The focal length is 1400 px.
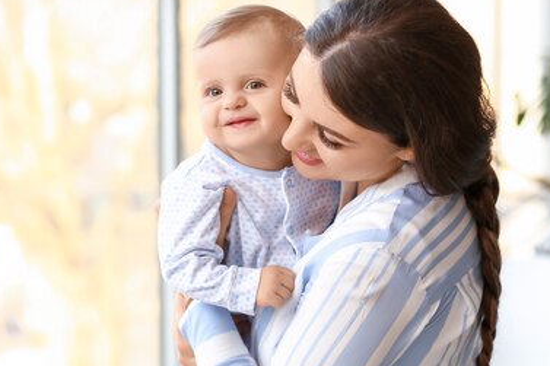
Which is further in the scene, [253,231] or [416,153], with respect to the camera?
[253,231]

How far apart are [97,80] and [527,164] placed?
5308 millimetres

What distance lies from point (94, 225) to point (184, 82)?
0.62 meters

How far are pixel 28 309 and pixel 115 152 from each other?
0.62 m

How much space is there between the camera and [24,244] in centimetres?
333

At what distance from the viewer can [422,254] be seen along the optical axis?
4.87 feet

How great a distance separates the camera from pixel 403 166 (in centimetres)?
154

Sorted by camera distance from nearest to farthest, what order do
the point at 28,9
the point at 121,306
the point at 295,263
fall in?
the point at 295,263, the point at 28,9, the point at 121,306

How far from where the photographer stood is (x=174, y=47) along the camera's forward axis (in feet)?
13.3

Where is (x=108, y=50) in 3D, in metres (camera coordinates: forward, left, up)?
(3.76, 0.45, 0.36)

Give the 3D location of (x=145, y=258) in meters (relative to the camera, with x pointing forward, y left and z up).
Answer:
(4.04, 0.38, -0.22)

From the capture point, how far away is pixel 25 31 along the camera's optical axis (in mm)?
3304

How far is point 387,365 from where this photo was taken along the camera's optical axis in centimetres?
148

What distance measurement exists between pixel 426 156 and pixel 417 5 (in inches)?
6.3

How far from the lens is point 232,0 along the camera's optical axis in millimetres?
4379

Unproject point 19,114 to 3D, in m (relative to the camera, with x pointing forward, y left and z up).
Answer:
(3.30, 0.61, 0.16)

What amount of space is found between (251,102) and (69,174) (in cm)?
190

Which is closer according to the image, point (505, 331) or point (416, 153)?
point (416, 153)

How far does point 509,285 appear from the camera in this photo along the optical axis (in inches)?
163

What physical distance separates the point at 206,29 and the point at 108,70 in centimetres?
201

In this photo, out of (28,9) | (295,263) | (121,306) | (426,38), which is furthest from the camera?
(121,306)

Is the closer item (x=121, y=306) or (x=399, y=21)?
(x=399, y=21)

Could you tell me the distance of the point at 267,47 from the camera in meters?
1.75
